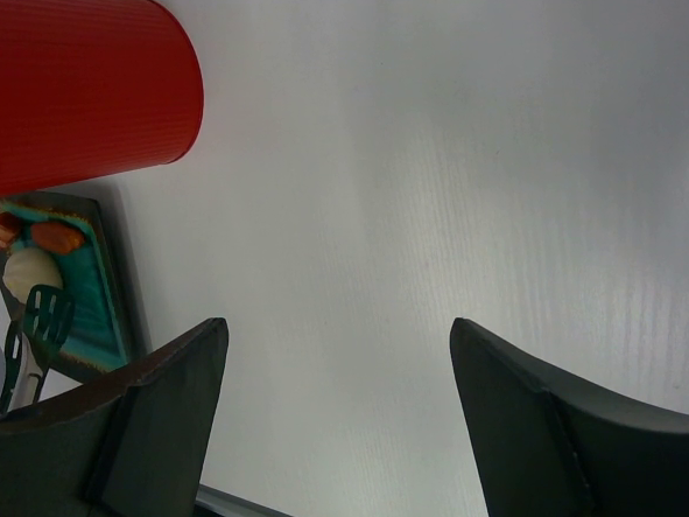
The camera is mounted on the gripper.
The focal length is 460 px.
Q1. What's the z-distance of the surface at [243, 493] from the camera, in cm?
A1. 42.2 cm or so.

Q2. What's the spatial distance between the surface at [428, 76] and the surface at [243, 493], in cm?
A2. ~39.3 cm

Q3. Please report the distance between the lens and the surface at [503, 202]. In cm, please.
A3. Close to 21.9 cm.

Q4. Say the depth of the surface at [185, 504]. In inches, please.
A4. About 4.3 in.

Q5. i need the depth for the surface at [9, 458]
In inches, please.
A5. That's 2.0 in.

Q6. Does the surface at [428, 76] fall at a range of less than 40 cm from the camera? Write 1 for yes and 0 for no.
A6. 1

